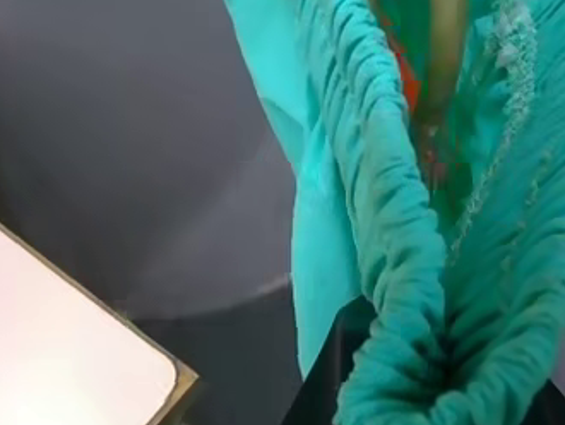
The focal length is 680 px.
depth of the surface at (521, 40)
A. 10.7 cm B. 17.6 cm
A
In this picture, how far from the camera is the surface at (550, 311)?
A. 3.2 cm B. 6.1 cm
B
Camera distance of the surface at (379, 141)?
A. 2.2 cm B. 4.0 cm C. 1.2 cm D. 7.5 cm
D
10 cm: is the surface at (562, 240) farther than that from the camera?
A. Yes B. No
B
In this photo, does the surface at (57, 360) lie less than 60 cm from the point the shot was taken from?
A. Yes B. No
A
